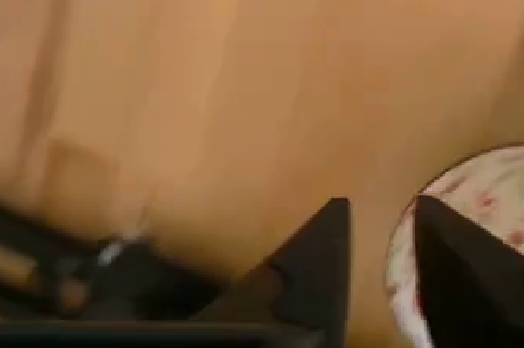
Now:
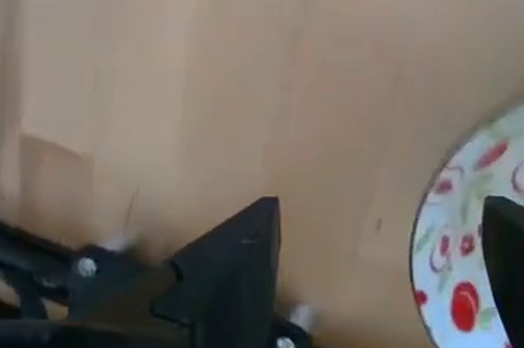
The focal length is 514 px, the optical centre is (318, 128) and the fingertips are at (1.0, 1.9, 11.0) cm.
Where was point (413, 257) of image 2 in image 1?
[389, 259]
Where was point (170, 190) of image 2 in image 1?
[185, 193]
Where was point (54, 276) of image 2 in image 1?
[70, 264]
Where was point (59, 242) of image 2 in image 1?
[75, 234]
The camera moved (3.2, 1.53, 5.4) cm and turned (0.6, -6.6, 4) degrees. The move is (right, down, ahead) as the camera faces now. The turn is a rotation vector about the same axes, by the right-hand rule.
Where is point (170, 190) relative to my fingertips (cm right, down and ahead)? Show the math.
In image 1: (185, 193)
Lens distortion: small
Corrected for the turn = (185, 193) rotated by (-0.6, 6.6, -4) degrees = (251, 204)
Parallax in x = 251 - 170 = 81 px
Pixels from centre = 251 - 318 = -67 px
Depth = (focal length × move right - pixels from centre × move ahead) / parallax = (514 × 3.2 - (-67) × 5.4) / 81 = (1644.8 - (-361.8)) / 81 = 2006.6 / 81 = 24.8 cm
Right of the camera = (x - centre x) × depth / focal length = (170 - 318) × 24.8 / 514 = -7.1 cm
Down from the camera = (y - centre y) × depth / focal length = (190 - 128) × 24.8 / 514 = 3.0 cm
From the fingertips = (right, down, depth) - fingertips = (-7.1, 3.0, 24.8) - (1.0, 1.9, 11.0) = (-8.1, 1.1, 13.8) cm
Between the fingers? no
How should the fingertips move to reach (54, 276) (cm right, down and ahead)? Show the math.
In image 1: (70, 264)
Lens distortion: small
Corrected for the turn = (70, 264) rotated by (-0.6, 6.6, -4) degrees = (148, 278)
Parallax in x = 148 - 54 = 94 px
Pixels from centre = 148 - 318 = -170 px
Depth = (focal length × move right - pixels from centre × move ahead) / parallax = (514 × 3.2 - (-170) × 5.4) / 94 = (1644.8 - (-918)) / 94 = 2562.8 / 94 = 27.3 cm
Right of the camera = (x - centre x) × depth / focal length = (54 - 318) × 27.3 / 514 = -14.0 cm
Down from the camera = (y - centre y) × depth / focal length = (276 - 128) × 27.3 / 514 = 7.9 cm
From the fingertips = (right, down, depth) - fingertips = (-14.0, 7.9, 27.3) - (1.0, 1.9, 11.0) = (-15.0, 6.0, 16.3) cm
Between the fingers? no
